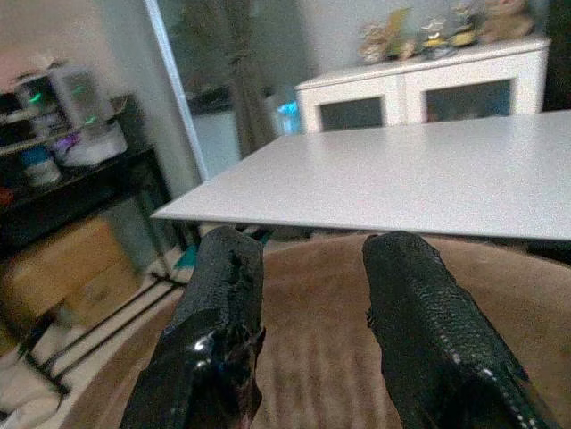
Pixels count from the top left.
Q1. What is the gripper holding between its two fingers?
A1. Nothing

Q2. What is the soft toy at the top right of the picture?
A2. A brown teddy bear

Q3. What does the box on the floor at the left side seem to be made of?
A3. It seems to be made of brown cardboard.

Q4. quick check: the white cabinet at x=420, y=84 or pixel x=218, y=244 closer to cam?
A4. pixel x=218, y=244

